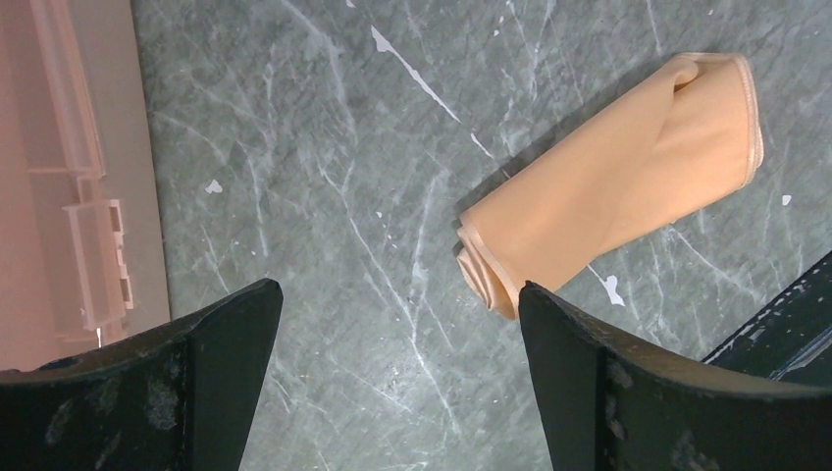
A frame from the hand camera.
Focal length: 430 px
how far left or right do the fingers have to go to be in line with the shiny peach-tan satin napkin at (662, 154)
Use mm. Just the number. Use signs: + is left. -204
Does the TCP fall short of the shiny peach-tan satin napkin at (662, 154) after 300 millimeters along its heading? no
